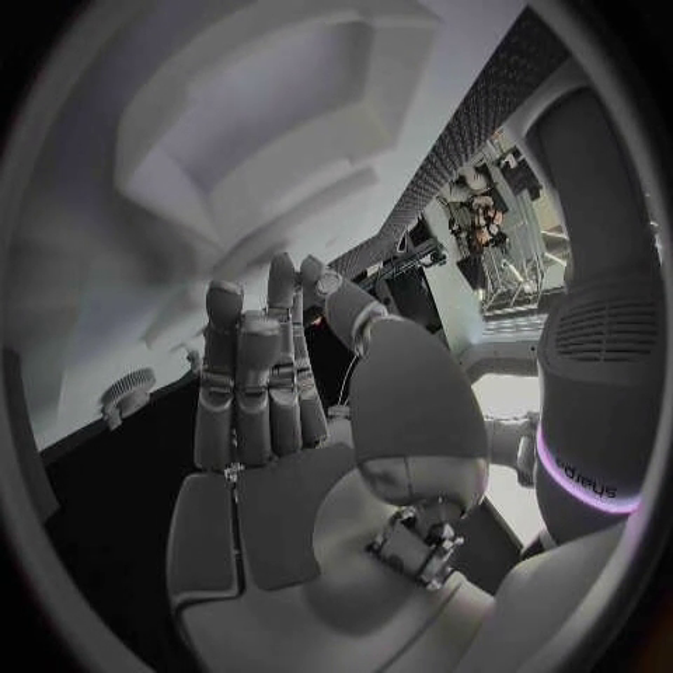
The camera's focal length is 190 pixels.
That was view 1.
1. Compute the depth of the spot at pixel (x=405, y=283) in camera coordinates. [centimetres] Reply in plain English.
The distance between the lens and the spot at pixel (x=405, y=283) is 123.3 cm.
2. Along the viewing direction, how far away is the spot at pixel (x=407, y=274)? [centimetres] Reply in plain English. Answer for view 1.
The photo places the spot at pixel (x=407, y=274) at a depth of 123.1 cm.
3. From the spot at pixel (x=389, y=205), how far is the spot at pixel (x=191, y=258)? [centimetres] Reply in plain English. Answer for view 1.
The estimated distance from the spot at pixel (x=191, y=258) to the spot at pixel (x=389, y=205) is 16.9 cm.
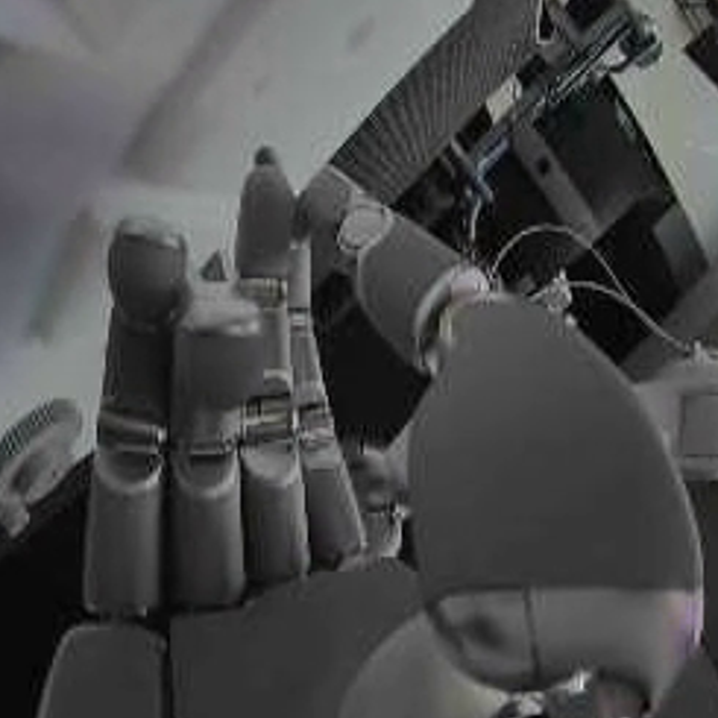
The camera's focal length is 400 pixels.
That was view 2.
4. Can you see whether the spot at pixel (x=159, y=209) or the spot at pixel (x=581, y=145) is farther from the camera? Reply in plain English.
Measured from the camera, the farther of the spot at pixel (x=159, y=209) and the spot at pixel (x=581, y=145) is the spot at pixel (x=581, y=145).
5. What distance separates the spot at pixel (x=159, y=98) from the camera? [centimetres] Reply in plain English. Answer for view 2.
The photo places the spot at pixel (x=159, y=98) at a depth of 9.5 cm.
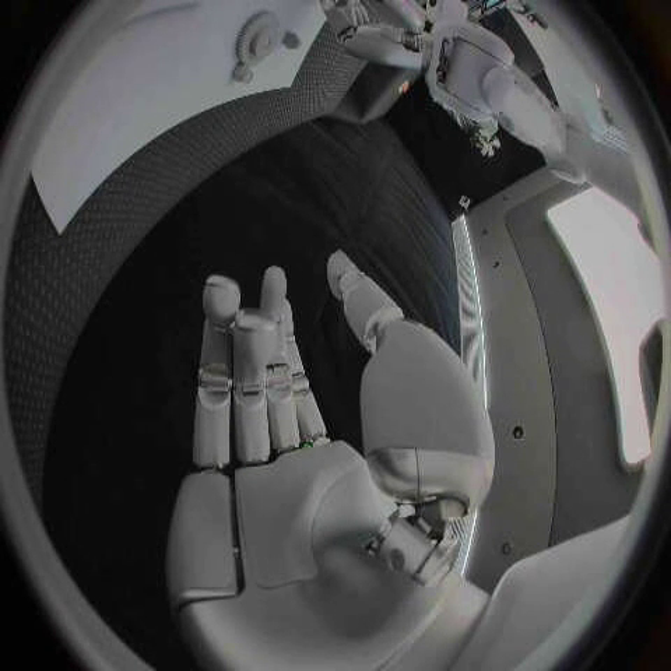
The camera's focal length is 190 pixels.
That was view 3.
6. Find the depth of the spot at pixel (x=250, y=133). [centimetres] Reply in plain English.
The scene depth at the spot at pixel (x=250, y=133) is 24.7 cm.
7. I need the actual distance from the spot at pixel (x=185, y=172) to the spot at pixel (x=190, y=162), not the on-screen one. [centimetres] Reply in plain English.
A straight line from the spot at pixel (x=185, y=172) to the spot at pixel (x=190, y=162) would be 1.3 cm long.
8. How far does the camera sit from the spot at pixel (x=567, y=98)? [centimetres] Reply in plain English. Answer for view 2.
The spot at pixel (x=567, y=98) is at a depth of 103.4 cm.
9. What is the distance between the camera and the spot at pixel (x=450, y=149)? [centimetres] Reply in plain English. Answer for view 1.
Looking through the camera, the spot at pixel (x=450, y=149) is about 11.6 cm away.
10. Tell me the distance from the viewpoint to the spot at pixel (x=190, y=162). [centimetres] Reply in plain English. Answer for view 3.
The distance from the camera to the spot at pixel (x=190, y=162) is 17.1 cm.
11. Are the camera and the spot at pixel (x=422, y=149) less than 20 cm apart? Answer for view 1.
Yes
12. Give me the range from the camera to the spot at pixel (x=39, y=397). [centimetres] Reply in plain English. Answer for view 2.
Along the camera's viewing axis, the spot at pixel (x=39, y=397) is 15.2 cm out.
